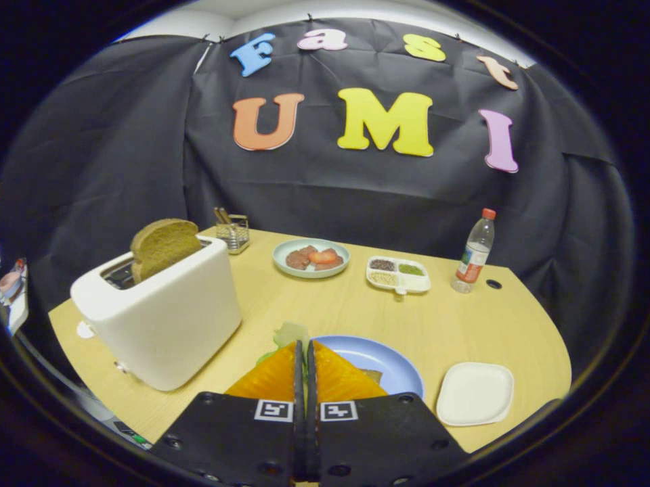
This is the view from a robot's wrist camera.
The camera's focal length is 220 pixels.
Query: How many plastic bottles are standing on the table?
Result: One bottle
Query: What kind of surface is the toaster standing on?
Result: A light wooden table
Query: How far from pixel (281,236) is the wooden table at (342,311)? Answer in a sentence.
Result: A string stretched from the wooden table at (342,311) to pixel (281,236) would measure 46.0 cm.
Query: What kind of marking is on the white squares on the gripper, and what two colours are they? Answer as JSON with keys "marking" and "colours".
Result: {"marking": "square fiducial marker pattern", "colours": ["black", "white"]}
